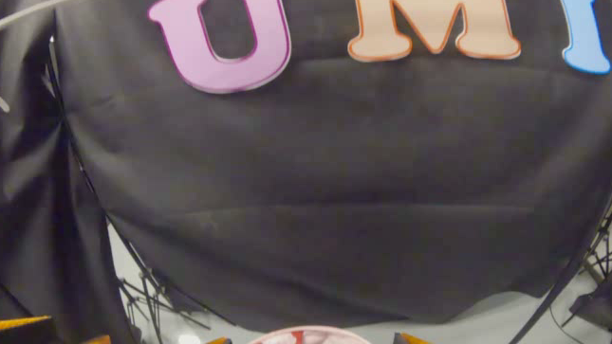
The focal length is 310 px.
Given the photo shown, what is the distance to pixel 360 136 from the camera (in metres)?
0.594

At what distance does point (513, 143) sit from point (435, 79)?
0.236 m

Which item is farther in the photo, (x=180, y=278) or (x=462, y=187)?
(x=180, y=278)

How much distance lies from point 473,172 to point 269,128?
1.465 feet

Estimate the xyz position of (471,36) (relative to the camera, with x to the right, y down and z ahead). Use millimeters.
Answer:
(301, -307, 453)

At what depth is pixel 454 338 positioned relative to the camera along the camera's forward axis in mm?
909

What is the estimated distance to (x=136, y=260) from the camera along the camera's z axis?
2.857ft

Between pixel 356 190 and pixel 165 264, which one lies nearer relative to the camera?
pixel 356 190

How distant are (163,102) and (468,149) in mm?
655

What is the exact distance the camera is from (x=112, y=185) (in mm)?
677

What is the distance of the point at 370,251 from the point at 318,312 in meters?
0.398

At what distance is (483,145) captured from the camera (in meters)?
0.555

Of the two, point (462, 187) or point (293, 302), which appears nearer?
point (462, 187)

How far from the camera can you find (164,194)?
697mm

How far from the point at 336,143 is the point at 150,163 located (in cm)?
44.2

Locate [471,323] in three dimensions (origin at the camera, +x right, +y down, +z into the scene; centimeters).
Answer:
(68.6, 66.9, 94.6)

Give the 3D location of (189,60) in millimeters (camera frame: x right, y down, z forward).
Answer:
(-236, -272, 555)

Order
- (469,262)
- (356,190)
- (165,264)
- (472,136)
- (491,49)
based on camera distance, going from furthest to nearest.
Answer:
(165,264) > (469,262) > (356,190) > (472,136) > (491,49)

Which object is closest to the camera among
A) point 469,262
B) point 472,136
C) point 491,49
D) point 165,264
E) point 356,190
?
point 491,49

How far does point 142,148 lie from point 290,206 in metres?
0.393

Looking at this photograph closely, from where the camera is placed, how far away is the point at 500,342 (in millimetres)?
849

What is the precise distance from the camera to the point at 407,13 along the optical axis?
1.486 ft

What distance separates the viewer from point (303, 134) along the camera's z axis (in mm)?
610
